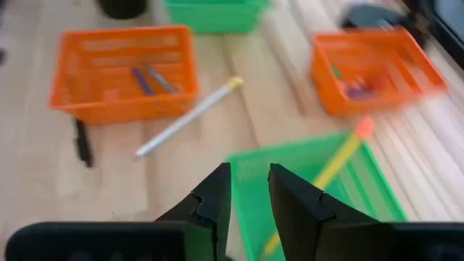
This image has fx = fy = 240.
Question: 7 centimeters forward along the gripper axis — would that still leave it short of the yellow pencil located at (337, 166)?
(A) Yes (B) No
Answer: (A) Yes

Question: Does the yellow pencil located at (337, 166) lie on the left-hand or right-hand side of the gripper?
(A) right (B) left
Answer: (A) right

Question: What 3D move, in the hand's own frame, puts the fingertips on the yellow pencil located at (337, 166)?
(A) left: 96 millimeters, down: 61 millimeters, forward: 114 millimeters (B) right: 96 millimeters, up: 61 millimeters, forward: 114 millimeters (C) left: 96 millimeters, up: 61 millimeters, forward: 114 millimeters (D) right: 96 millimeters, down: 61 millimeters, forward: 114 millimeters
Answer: (D) right: 96 millimeters, down: 61 millimeters, forward: 114 millimeters

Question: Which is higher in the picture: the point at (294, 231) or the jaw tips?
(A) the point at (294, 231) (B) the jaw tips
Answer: (B) the jaw tips

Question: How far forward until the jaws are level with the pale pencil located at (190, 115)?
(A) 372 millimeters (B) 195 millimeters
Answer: (B) 195 millimeters

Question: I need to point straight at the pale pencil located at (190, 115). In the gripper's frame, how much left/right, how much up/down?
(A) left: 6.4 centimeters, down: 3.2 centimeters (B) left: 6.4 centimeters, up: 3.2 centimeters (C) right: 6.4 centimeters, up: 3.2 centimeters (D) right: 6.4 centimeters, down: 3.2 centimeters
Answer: (A) left: 6.4 centimeters, down: 3.2 centimeters

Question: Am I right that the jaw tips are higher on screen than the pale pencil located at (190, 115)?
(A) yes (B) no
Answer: (B) no

